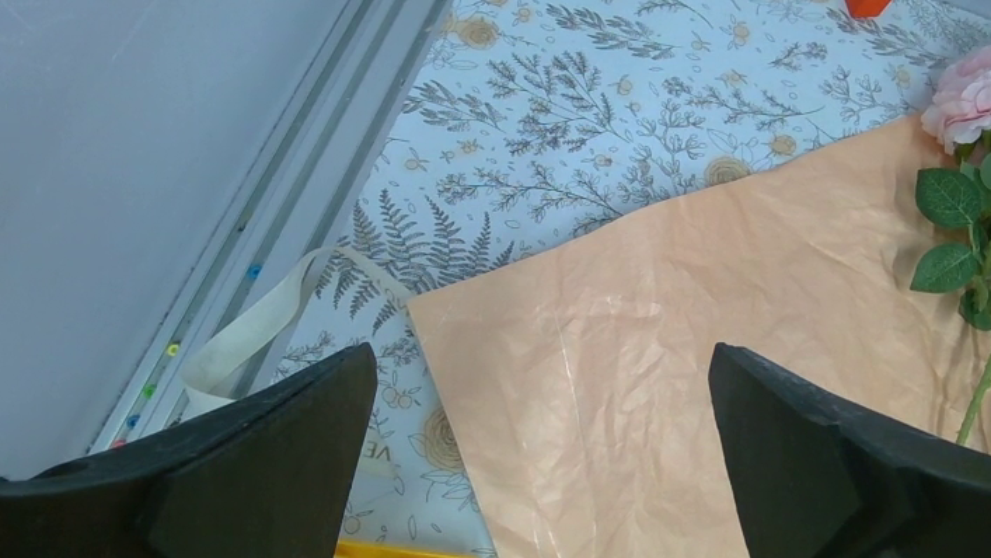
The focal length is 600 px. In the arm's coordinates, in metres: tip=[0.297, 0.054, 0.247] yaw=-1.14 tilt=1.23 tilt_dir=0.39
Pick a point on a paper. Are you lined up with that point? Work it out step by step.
Paper: at (763, 264)
Spot straight below the gripper: (507, 446)
Error right in the picture ≈ 0.175 m
Error up in the picture ≈ 0.124 m
Picture right, in the arm's axes = (cos(yaw), sin(yaw)) = (cos(-1.14), sin(-1.14)) = (0.418, -0.909)
Picture up, in the arm's axes = (-sin(yaw), cos(yaw)) = (0.909, 0.418)
Move = error right × picture right + error up × picture up = 0.175 × (0.418, -0.909) + 0.124 × (0.909, 0.418) = (0.186, -0.107) m
Goal = tip + move = (0.297, 0.054) + (0.186, -0.107) = (0.483, -0.053) m
Distance to move = √(0.186² + (-0.107)²) = 0.215 m
Lined up (within 0.02 m)? 0.215 ≥ 0.02, so no
